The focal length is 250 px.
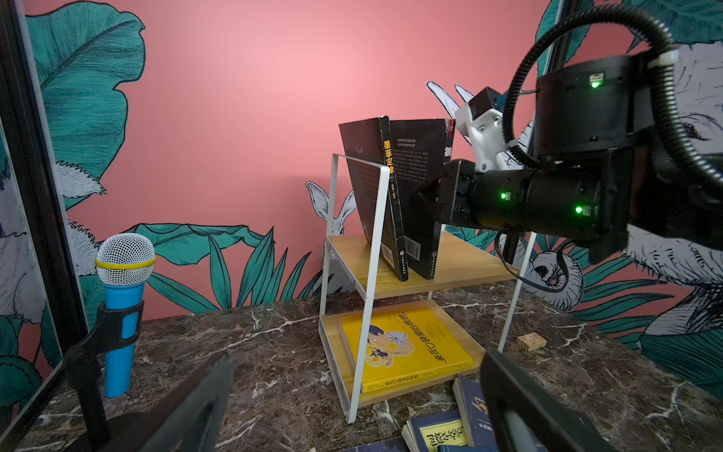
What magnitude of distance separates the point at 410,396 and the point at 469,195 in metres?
0.35

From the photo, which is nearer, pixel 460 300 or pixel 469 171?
pixel 469 171

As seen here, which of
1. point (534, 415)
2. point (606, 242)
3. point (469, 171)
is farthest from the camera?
point (469, 171)

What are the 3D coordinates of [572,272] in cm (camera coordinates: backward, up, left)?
(-76.4, -15.4, -66.0)

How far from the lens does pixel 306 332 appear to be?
0.55 meters

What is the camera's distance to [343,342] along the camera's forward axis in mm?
479

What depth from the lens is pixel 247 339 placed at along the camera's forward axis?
0.52 m

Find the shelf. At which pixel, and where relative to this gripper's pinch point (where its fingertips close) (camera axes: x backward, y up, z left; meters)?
(465, 266), offset (-0.334, -0.024, -0.189)

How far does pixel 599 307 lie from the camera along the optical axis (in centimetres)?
70.7

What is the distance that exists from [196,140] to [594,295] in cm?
107.9

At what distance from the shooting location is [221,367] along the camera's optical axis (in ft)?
0.29

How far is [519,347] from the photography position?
0.57 meters

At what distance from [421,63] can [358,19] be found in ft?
0.62

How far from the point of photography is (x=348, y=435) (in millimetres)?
366

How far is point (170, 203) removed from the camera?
0.52 m

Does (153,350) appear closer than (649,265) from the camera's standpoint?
Yes

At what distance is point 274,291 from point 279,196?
22.9 centimetres

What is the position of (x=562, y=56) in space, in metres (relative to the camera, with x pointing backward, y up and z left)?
(-0.765, 0.457, -0.630)
